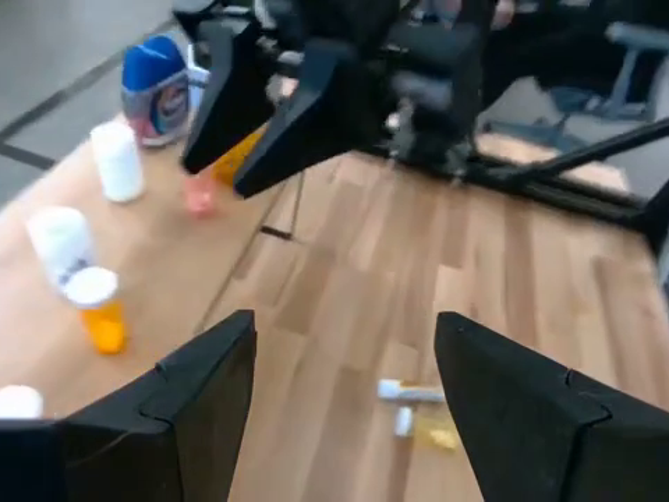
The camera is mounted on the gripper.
<question>Ignoring left-right and up-down, how far ahead of the fingers along the tool axis is the white cap at (x=92, y=286) (cm)?</question>
<answer>14.1</answer>
<question>The white jar at (x=113, y=141) is to the right of the end effector, true?</question>
<answer>No.</answer>
<question>how much further forward from the fingertips to the white jar at (x=113, y=141)
Use cm.</question>
<answer>26.8</answer>
<question>How big is the sideways gap from the hand to the white cap at (x=92, y=286), and which way (cm)?</question>
<answer>left by 13.8</answer>
<question>The white jar at (x=113, y=141) - up or down from the gripper's centerline in the wrist image?</question>
<answer>up</answer>
